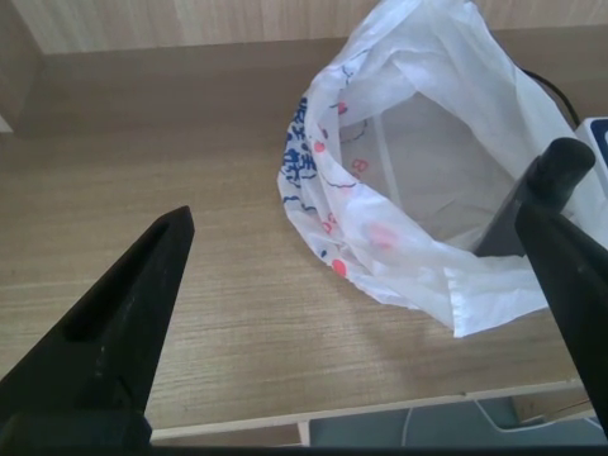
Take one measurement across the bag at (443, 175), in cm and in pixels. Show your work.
Real span ≈ 23.4 cm
Edge pixels: (354, 282), (527, 77)
Span in pixels = sqrt((527 - 354)^2 + (282 - 77)^2) = 268 px
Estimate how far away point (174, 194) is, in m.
0.403
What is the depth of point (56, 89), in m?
0.483
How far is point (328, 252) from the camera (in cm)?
35.1
